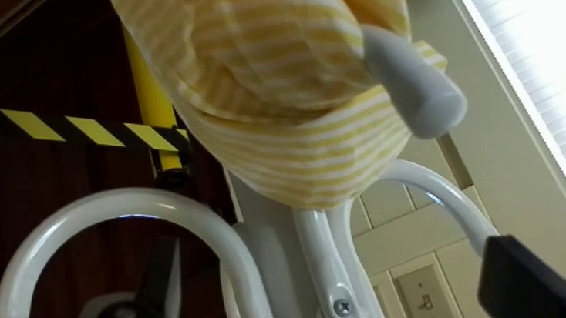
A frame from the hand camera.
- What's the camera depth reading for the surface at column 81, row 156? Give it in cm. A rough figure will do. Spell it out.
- one hundred forty-two centimetres
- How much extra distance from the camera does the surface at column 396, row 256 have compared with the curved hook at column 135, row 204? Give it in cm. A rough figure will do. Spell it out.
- seventy-three centimetres
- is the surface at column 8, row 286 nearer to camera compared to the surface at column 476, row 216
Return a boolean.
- true
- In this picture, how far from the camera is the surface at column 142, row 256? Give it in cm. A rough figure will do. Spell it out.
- one hundred twenty-four centimetres
